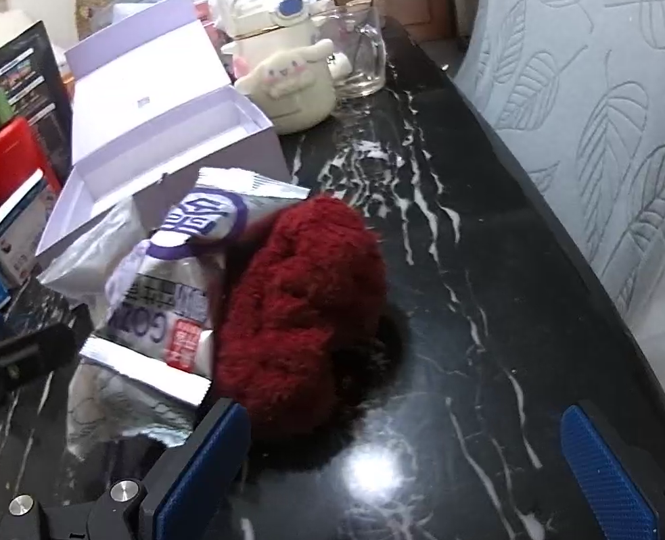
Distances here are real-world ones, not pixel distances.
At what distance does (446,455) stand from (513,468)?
27mm

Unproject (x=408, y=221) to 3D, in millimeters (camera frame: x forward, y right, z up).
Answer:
(267, 49, 32)

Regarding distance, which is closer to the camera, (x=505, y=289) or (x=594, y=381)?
(x=594, y=381)

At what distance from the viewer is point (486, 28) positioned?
0.481 metres

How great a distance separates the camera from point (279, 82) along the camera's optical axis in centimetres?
36.6

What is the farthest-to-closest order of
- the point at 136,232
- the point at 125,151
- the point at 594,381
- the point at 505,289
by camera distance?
1. the point at 125,151
2. the point at 136,232
3. the point at 505,289
4. the point at 594,381

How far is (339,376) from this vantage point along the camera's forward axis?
19.3 cm

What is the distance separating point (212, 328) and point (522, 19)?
1.621 feet

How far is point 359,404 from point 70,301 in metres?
0.269

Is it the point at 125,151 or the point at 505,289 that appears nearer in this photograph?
the point at 505,289

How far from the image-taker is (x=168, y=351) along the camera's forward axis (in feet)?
0.527

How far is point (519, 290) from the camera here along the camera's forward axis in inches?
7.92

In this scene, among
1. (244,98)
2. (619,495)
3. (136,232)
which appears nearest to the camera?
(619,495)

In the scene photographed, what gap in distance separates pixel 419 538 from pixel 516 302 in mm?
125

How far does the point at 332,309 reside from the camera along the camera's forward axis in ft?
0.547

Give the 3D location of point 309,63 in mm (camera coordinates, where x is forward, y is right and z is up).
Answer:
(364, -28, 196)

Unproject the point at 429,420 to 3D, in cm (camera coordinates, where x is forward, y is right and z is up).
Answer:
(16.3, 3.9, -6.3)

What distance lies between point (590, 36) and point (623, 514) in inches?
16.67

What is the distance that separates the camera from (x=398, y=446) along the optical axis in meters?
0.159

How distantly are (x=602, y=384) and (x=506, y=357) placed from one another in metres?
0.047

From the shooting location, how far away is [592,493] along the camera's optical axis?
76 mm

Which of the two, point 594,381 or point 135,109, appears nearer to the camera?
point 594,381

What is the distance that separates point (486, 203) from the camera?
0.860ft
